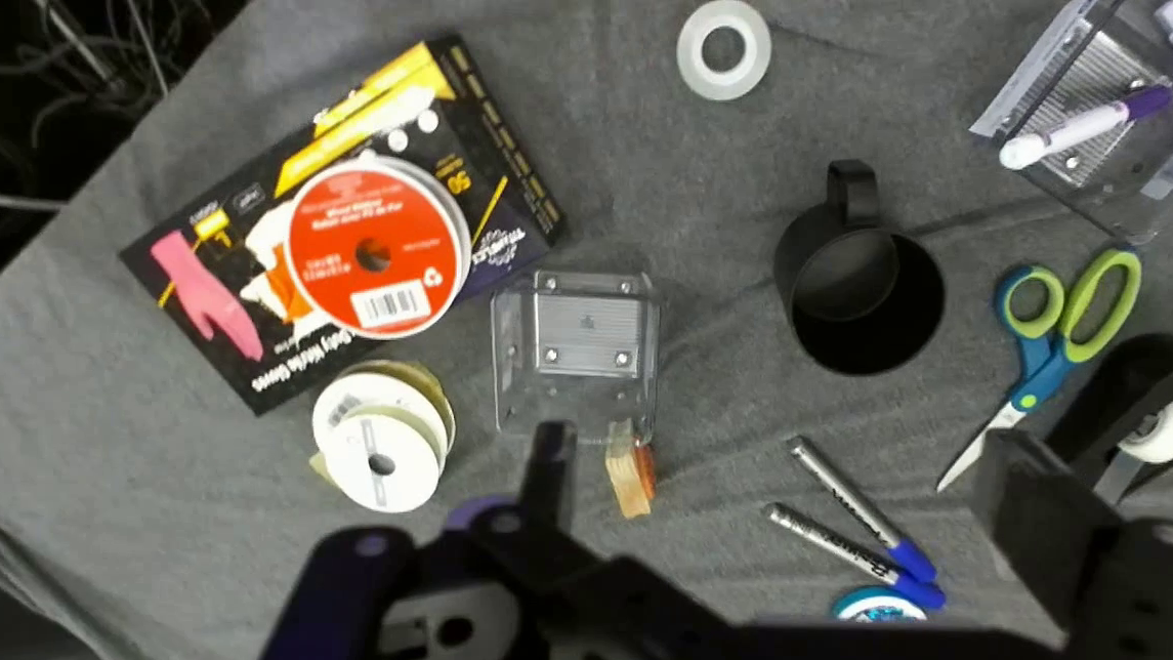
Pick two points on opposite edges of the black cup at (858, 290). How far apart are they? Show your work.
Real size ≈ 11.2 cm
Opposite edges: (805, 211), (906, 361)
Size in pixels = √((906 - 805)² + (361 - 211)²) = 181 px
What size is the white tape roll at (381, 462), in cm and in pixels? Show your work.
Real size ≈ 8.6 cm
Opposite edges: (352, 410), (408, 510)
Size in pixels = √((408 - 352)² + (510 - 410)²) = 115 px
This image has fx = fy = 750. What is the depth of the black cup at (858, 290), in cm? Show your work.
Distance = focal length · real size / size in pixels = 750 · 11.2 / 181 = 46.4 cm
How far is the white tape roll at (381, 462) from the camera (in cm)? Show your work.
Distance = focal length · real size / size in pixels = 750 · 8.6 / 115 = 56.1 cm
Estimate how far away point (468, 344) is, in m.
0.55
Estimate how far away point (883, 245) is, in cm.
47.2
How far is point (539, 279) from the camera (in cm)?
52.1
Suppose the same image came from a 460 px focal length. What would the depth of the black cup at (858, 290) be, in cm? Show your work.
Distance = focal length · real size / size in pixels = 460 · 11.2 / 181 = 28.5 cm
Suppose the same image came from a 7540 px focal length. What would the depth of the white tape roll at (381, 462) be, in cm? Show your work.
Distance = focal length · real size / size in pixels = 7540 · 8.6 / 115 = 563.9 cm
